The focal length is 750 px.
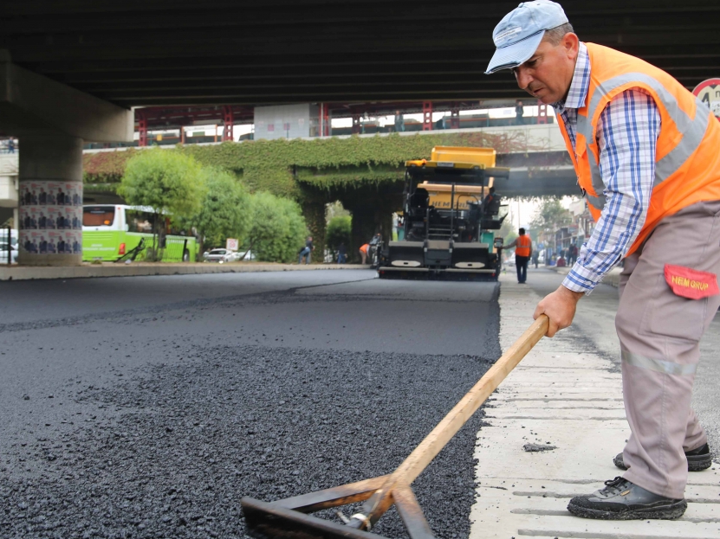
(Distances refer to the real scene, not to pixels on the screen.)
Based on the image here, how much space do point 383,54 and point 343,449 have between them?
44.4 ft

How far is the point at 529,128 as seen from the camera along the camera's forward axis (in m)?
34.3

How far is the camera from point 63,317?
7858 mm

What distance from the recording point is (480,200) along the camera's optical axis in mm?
20380

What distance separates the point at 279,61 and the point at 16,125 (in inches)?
298

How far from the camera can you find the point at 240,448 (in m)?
2.83

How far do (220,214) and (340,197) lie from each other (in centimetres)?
1306

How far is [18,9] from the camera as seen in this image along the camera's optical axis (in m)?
13.0

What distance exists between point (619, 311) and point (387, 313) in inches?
261

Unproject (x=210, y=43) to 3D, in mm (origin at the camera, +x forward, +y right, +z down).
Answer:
(14677, -2896, -4392)

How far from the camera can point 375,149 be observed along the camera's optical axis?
3544 cm

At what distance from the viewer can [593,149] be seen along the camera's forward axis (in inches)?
92.6

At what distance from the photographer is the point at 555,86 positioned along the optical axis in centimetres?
234

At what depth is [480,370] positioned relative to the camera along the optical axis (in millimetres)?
4689

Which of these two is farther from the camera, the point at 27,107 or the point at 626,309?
the point at 27,107

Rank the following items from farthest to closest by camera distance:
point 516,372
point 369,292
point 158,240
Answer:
point 158,240, point 369,292, point 516,372

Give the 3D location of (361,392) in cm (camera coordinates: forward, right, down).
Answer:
(396, 1, 65)

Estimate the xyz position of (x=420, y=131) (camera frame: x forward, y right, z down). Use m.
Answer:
(35.99, 2.88, -6.56)

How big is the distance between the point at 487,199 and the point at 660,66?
18.7 feet

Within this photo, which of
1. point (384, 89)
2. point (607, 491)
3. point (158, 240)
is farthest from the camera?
point (158, 240)

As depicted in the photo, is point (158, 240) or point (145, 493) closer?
point (145, 493)

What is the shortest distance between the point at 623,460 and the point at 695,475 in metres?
0.27

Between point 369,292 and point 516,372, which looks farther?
point 369,292
